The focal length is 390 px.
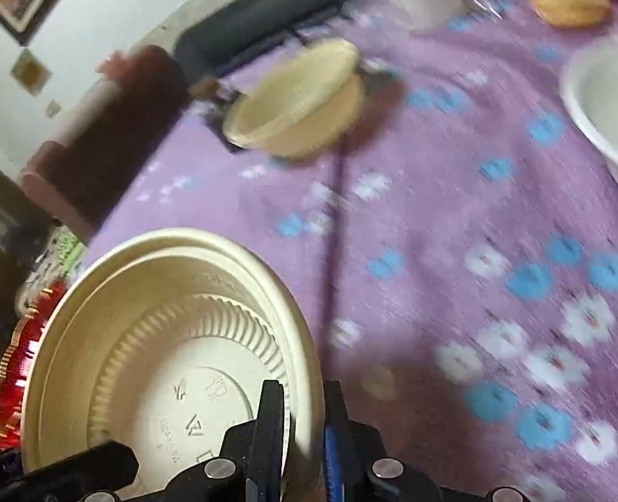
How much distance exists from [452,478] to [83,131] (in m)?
1.610

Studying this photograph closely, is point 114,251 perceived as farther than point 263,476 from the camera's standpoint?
Yes

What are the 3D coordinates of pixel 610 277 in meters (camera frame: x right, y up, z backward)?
(0.143, -0.008, -0.146)

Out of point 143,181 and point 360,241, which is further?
point 143,181

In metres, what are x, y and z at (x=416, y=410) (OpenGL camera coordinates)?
(0.049, -0.071, -0.163)

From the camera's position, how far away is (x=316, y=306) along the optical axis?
23.2 centimetres

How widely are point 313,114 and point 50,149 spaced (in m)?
1.349

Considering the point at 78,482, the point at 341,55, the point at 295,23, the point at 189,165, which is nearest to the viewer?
the point at 78,482

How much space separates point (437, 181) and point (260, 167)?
19.8 cm

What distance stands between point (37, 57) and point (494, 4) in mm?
2557

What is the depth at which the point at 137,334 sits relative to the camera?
174mm

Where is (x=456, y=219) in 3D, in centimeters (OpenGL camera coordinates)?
(8.7, 2.0, -22.0)

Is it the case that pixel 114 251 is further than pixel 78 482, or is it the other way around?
pixel 114 251

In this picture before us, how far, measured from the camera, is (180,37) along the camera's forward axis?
158.4cm

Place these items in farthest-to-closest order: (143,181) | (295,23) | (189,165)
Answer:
(295,23)
(143,181)
(189,165)

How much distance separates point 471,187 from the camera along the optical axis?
0.229 metres

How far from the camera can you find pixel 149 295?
6.72 inches

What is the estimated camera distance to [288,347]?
0.109 m

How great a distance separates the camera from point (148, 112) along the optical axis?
1604mm

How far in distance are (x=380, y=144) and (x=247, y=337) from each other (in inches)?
8.19

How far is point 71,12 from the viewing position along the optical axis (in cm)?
157.3

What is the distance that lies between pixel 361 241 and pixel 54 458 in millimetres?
217

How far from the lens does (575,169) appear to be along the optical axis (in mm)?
189
